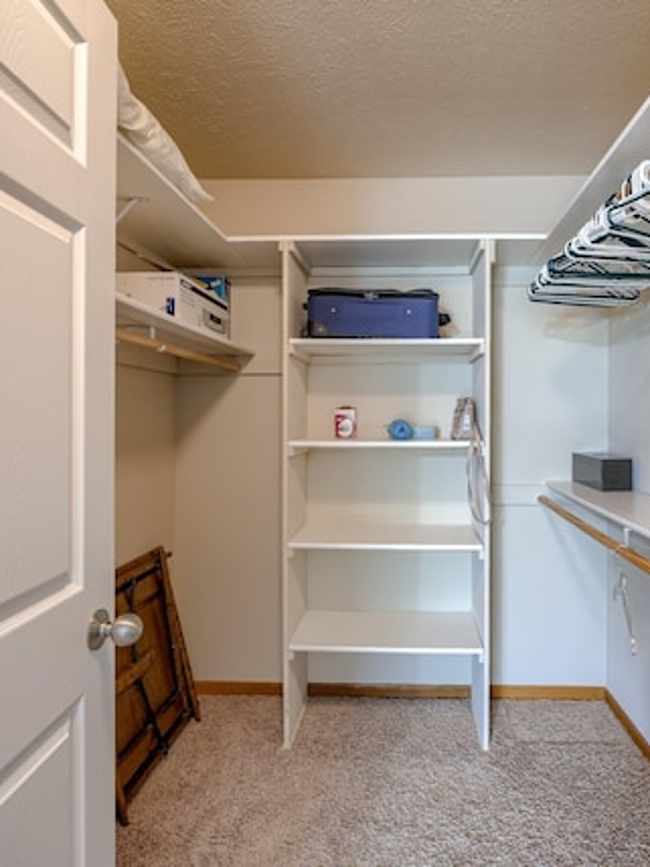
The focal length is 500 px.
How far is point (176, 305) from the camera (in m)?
1.716
